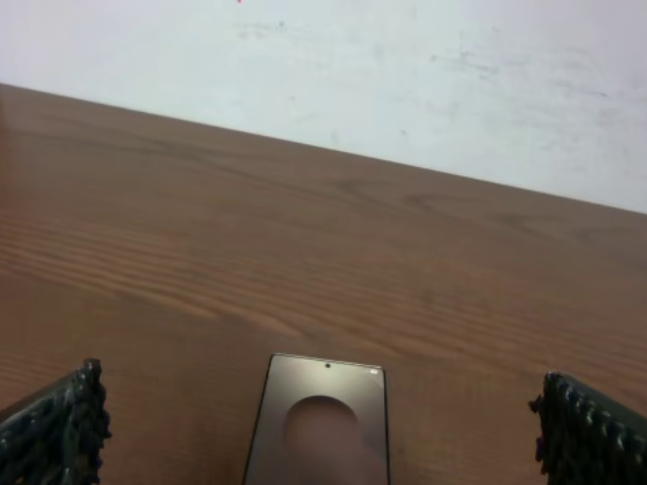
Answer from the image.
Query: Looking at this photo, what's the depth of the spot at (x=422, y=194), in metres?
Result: 0.533 m.
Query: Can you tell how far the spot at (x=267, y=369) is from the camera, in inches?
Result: 11.0 in.
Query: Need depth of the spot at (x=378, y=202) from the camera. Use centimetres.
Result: 49.8 cm.
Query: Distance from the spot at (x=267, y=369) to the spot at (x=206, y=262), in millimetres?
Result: 126 mm.
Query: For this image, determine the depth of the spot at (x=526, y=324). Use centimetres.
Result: 36.2 cm.
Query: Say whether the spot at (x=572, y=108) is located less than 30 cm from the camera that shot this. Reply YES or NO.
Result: NO.
